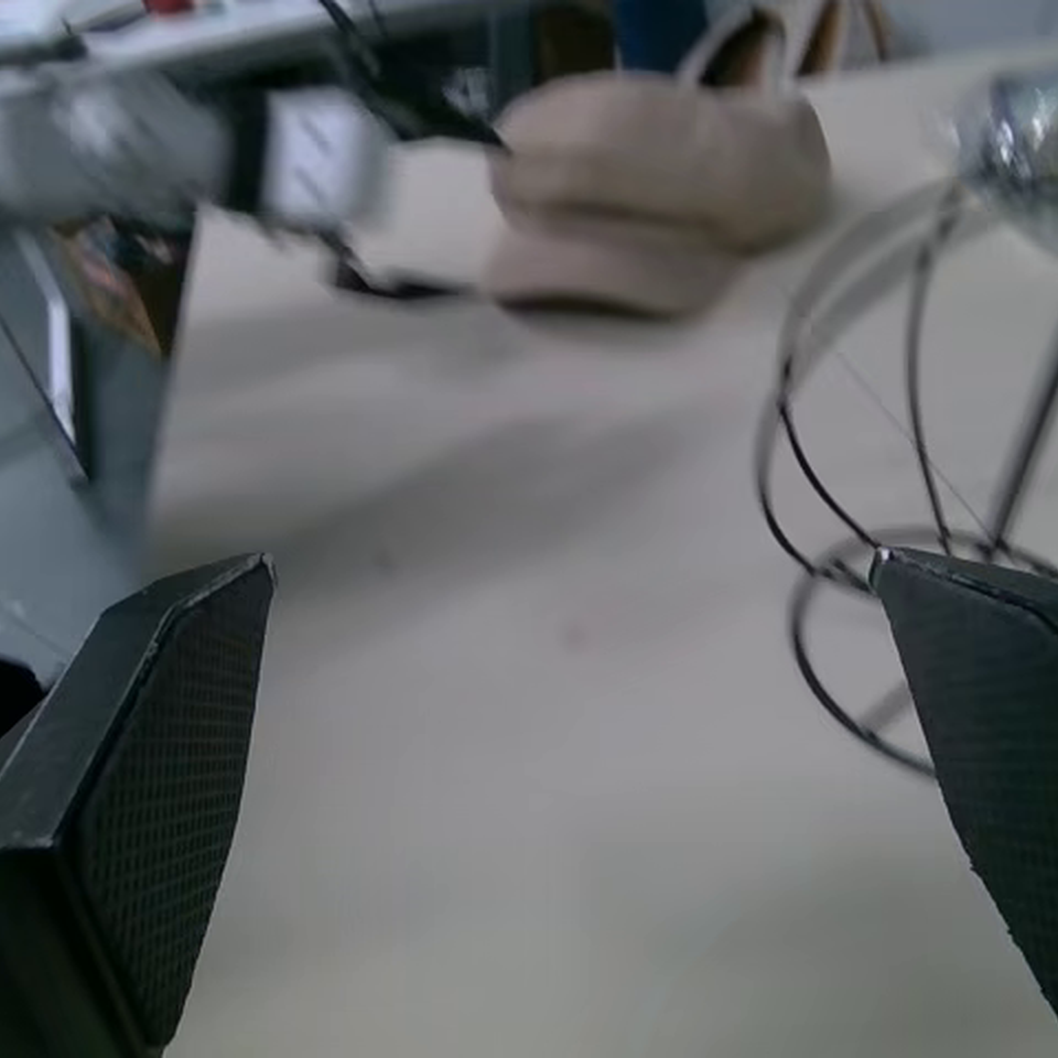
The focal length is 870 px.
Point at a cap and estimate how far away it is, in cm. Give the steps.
Location: (642, 181)
Edge pixels: (649, 313), (667, 78)
Apparent size = √((667 - 649)² + (313 - 78)²) = 236 px
Physical size ≈ 15.1 cm
Distance = focal length × physical size / apparent size = 870 × 15.1 / 236 = 55.7 cm
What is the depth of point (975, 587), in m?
0.08
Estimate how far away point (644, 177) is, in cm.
50.7
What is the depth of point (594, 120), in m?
0.52
